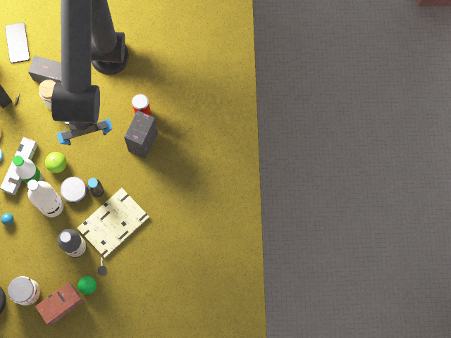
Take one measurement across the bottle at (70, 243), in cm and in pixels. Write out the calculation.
Physical span ≈ 6.4 cm
Opposite edges: (64, 250), (80, 235)
Span in the image = sqrt((80 - 64)^2 + (250 - 235)^2) = 22 px
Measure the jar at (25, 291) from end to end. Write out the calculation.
Physical span ≈ 9.9 cm
Opposite edges: (9, 283), (37, 298)
Span in the image = sqrt((37 - 9)^2 + (298 - 283)^2) = 32 px
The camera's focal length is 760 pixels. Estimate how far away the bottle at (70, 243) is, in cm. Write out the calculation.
Depth = focal length * physical span / span in the image = 760 * 6.4 / 22 = 221.1 cm
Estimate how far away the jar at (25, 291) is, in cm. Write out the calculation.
Depth = focal length * physical span / span in the image = 760 * 9.9 / 32 = 235.1 cm
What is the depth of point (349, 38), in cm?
357.9
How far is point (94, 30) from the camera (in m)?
2.292
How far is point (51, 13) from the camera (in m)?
2.624
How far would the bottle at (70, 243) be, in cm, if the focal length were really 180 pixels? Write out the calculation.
Depth = focal length * physical span / span in the image = 180 * 6.4 / 22 = 52.4 cm
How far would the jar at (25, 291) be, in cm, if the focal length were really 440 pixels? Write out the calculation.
Depth = focal length * physical span / span in the image = 440 * 9.9 / 32 = 136.1 cm
